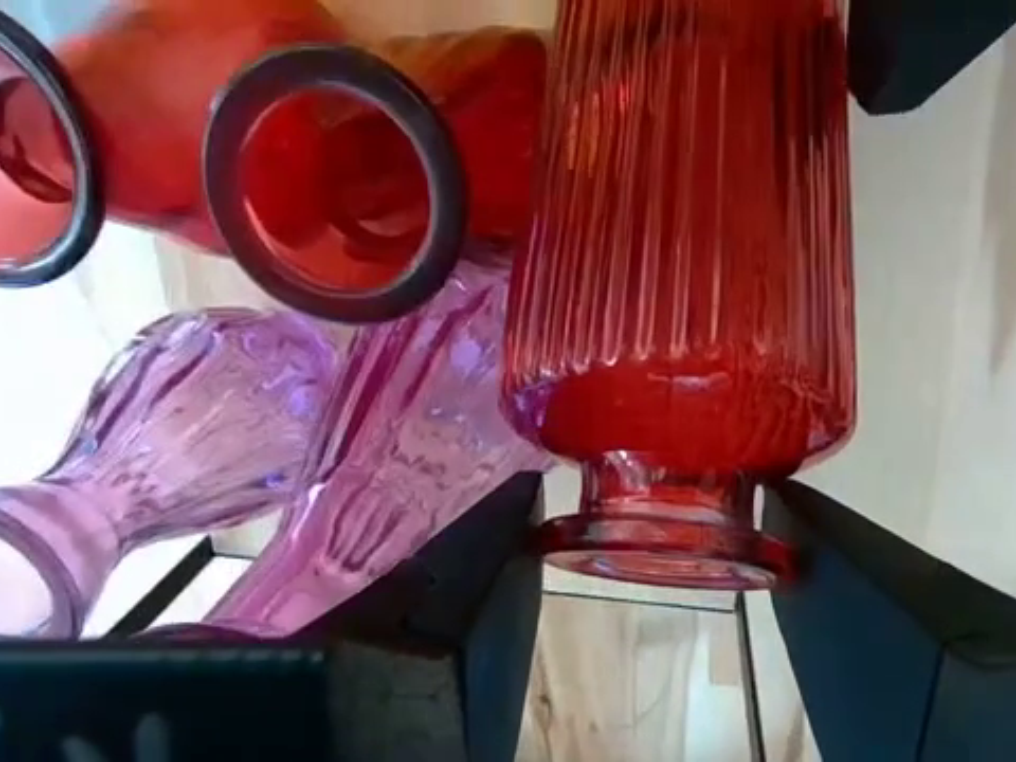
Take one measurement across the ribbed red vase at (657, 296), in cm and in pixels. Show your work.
True span: about 5.1 cm
Edges: (509, 296), (854, 296)
Span in pixels = 854 - 509 = 345 px
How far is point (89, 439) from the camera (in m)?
0.165
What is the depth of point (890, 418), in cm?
26.3
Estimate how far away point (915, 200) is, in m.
0.233
